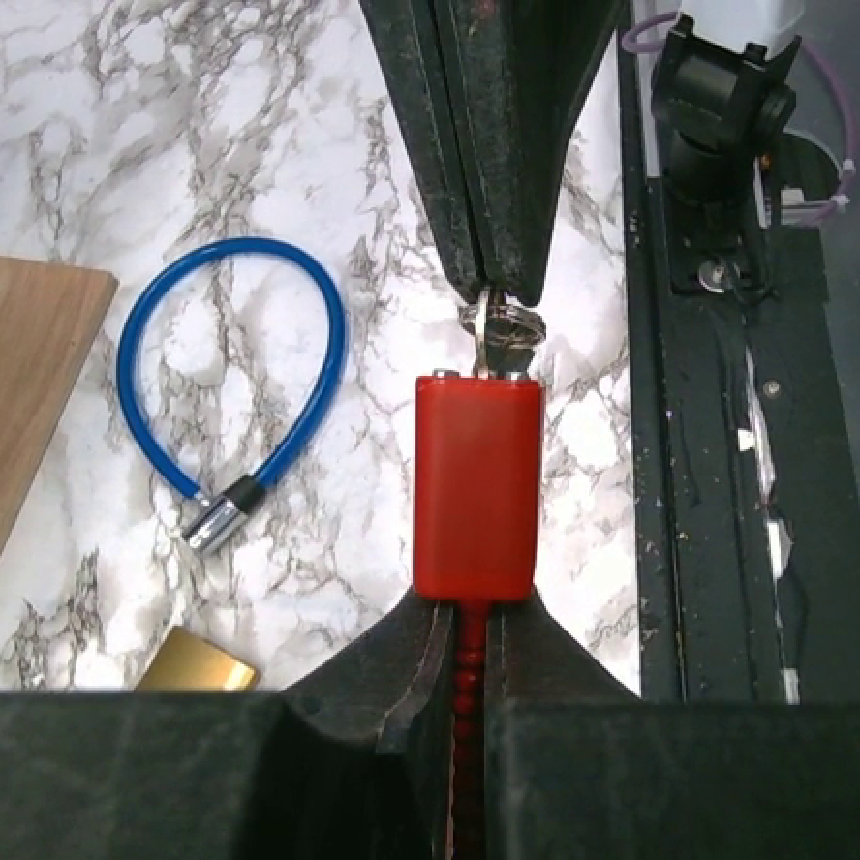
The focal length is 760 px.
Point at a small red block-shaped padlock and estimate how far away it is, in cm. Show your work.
Location: (479, 425)
Opposite edges: (473, 598), (481, 378)
Span in pixels = sqrt((481 - 473)**2 + (598 - 378)**2) = 220 px
True span ~ 3.0 cm
Depth = focal length * true span / span in pixels = 760 * 3.0 / 220 = 10.4 cm
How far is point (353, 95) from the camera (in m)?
0.659
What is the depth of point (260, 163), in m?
0.641
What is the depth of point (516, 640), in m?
0.097
